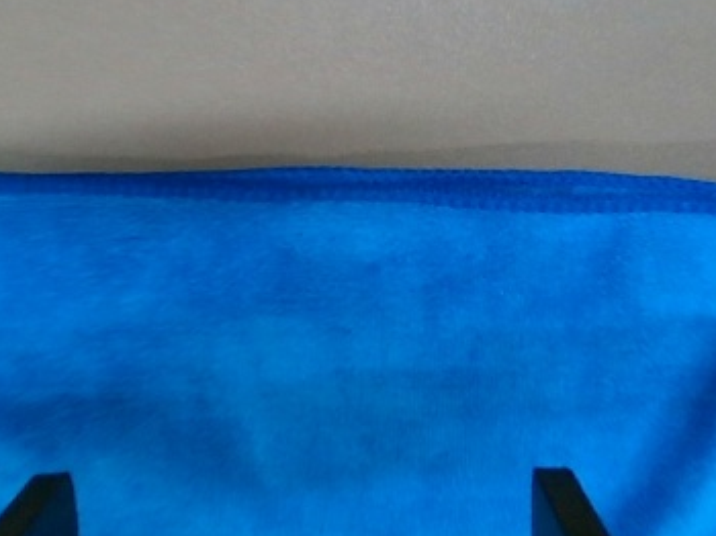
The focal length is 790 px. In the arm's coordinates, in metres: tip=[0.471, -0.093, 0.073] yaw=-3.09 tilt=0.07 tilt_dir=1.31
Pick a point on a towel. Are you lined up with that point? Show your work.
Towel: pixel (299, 379)
Spot straight below the gripper: (323, 351)
Gap right in the picture ≈ -0.008 m
Gap up in the picture ≈ -0.009 m
Picture right, in the arm's axes = (cos(yaw), sin(yaw)) = (cos(-3.09), sin(-3.09)) = (-0.999, -0.052)
Picture up, in the arm's axes = (-sin(yaw), cos(yaw)) = (0.052, -0.999)
Move = gap right × picture right + gap up × picture up = -0.008 × (-0.999, -0.052) + (-0.009) × (0.052, -0.999) = (0.008, 0.009) m
Goal = tip + move = (0.471, -0.093) + (0.008, 0.009) = (0.479, -0.084) m
Distance to move = √(0.008² + 0.009²) = 0.012 m
Lined up (within 0.02 m)? 0.012 < 0.02, so yes
